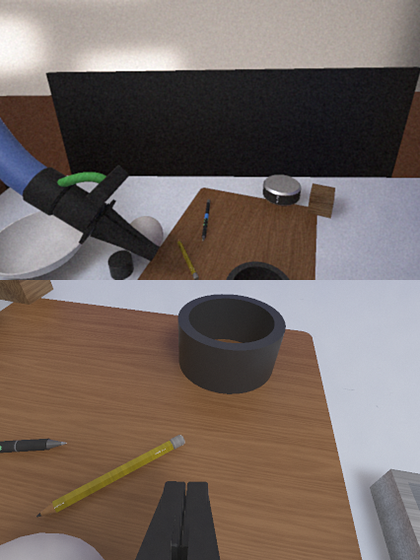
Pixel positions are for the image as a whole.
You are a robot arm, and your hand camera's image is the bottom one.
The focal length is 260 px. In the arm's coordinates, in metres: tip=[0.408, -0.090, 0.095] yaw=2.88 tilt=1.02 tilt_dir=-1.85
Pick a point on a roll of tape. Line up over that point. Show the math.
Roll of tape: pixel (226, 358)
Spot straight below the gripper: (186, 536)
Gap right in the image ≈ 0.025 m
Gap up in the image ≈ 0.116 m
Image right, in the arm's axes = (cos(yaw), sin(yaw)) = (cos(2.88), sin(2.88)) = (-0.966, 0.259)
Image up, in the arm's axes = (-sin(yaw), cos(yaw)) = (-0.259, -0.966)
Move = gap right × image right + gap up × image up = 0.025 × (-0.966, 0.259) + 0.116 × (-0.259, -0.966) = (-0.054, -0.106) m
Goal = tip + move = (0.408, -0.090) + (-0.054, -0.106) = (0.354, -0.196) m
Distance to move = √((-0.054)² + (-0.106)²) = 0.119 m
Lined up before the move (within 0.02 m)? 0.119 ≥ 0.02, so no
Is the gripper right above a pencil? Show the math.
Pencil: pixel (111, 476)
Spot straight below the gripper: (186, 536)
Gap right in the image ≈ -0.049 m
Gap up in the image ≈ 0.031 m
Image right, in the arm's axes = (cos(yaw), sin(yaw)) = (cos(2.88), sin(2.88)) = (-0.966, 0.259)
Image up, in the arm's axes = (-sin(yaw), cos(yaw)) = (-0.259, -0.966)
Move = gap right × image right + gap up × image up = -0.049 × (-0.966, 0.259) + 0.031 × (-0.259, -0.966) = (0.039, -0.043) m
Goal = tip + move = (0.408, -0.090) + (0.039, -0.043) = (0.447, -0.133) m
Distance to move = √(0.039² + (-0.043)²) = 0.058 m
Lined up (within 0.02 m)? 0.058 ≥ 0.02, so no
